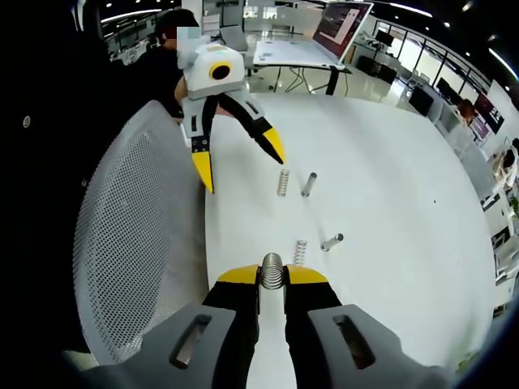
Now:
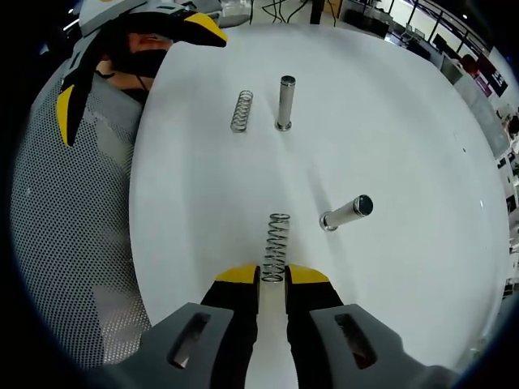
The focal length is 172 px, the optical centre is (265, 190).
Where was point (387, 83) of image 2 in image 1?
[376, 157]
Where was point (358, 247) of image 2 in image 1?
[339, 261]
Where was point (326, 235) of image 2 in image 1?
[322, 253]
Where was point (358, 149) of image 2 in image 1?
[345, 209]
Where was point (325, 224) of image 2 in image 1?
[323, 248]
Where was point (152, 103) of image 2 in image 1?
[216, 157]
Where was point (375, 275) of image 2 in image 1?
[350, 277]
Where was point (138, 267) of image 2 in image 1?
[212, 266]
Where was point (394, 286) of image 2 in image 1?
[362, 286]
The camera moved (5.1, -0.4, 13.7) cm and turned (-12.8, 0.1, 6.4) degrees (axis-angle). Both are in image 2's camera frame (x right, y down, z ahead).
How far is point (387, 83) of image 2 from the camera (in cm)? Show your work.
Same point in image 1: (376, 157)
Lens distortion: too large to triangulate
Depth by eye ~ 21.2 cm
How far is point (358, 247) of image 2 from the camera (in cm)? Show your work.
Same point in image 1: (339, 261)
Lens distortion: too large to triangulate
Depth by eye ~ 12.5 cm
